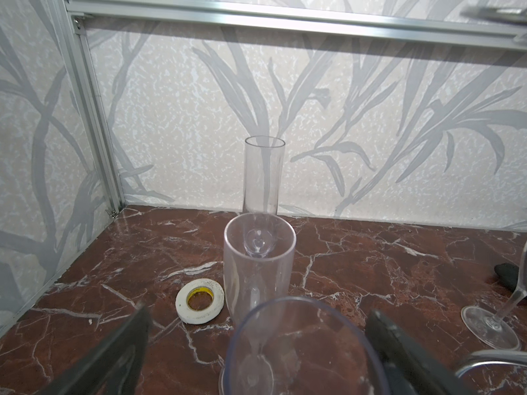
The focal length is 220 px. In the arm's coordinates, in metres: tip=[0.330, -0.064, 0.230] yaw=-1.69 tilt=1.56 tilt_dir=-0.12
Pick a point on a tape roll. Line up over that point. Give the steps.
Tape roll: pixel (192, 316)
Where the gripper would land: below the picture
Error right in the picture ≈ -0.071 m
Error up in the picture ≈ 0.151 m
Picture right, in the arm's axes = (cos(yaw), sin(yaw)) = (cos(-1.69), sin(-1.69)) = (-0.119, -0.993)
Picture up, in the arm's axes = (-sin(yaw), cos(yaw)) = (0.993, -0.119)
Move = error right * picture right + error up * picture up = -0.071 * (-0.119, -0.993) + 0.151 * (0.993, -0.119) = (0.158, 0.053) m
Target = tip + move = (0.330, -0.064) + (0.158, 0.053) = (0.488, -0.011) m
Distance to move = sqrt(0.158^2 + 0.053^2) = 0.167 m
Lined up to begin with (within 0.02 m)? 0.167 >= 0.02, so no
